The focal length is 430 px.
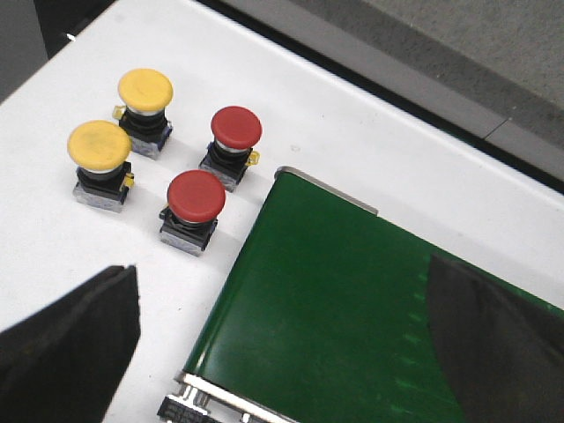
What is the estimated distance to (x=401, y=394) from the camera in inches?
10.50

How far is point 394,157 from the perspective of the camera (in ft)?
1.450

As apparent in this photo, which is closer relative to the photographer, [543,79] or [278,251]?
[278,251]

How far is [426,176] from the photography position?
442mm

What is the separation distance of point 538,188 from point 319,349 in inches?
13.79

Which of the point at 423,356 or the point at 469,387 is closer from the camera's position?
the point at 469,387

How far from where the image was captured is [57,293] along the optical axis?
298 mm

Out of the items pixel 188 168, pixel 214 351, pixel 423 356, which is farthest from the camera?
pixel 188 168

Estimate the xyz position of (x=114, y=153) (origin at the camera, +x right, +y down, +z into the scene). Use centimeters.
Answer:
(-10.8, -2.4, 27.7)

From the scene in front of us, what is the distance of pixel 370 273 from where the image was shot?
11.76 inches

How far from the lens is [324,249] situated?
0.297m

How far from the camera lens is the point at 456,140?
1.574ft

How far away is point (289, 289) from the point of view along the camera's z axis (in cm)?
27.7

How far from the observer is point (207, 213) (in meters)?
0.278

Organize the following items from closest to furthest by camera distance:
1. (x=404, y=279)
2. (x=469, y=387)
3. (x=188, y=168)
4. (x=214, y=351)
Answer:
1. (x=469, y=387)
2. (x=214, y=351)
3. (x=404, y=279)
4. (x=188, y=168)

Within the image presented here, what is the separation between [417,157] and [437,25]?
5.00 inches

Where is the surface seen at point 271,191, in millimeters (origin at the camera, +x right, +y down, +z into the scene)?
(-8, 0, 312)

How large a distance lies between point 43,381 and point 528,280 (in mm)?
448

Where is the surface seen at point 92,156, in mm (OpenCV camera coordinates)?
(-119, -22, 272)

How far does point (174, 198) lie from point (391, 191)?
227mm

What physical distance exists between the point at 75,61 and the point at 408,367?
0.368m

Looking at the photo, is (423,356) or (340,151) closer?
(423,356)

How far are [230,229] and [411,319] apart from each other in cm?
15.5
